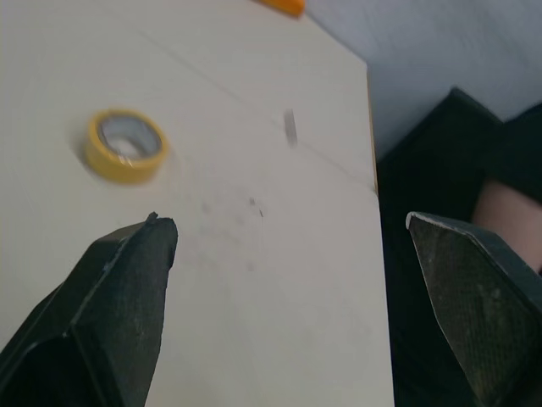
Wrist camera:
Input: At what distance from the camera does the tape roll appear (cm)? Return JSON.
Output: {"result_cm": 21.2}
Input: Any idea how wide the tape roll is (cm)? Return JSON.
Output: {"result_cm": 4.6}
